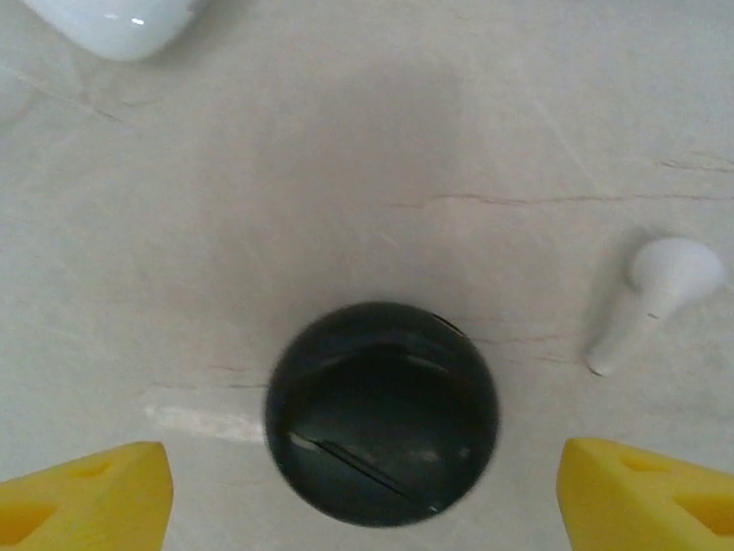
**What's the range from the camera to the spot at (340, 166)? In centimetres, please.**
10.9 centimetres

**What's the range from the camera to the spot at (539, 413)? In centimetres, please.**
12.4 centimetres

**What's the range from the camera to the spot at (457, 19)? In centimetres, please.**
10.1 centimetres

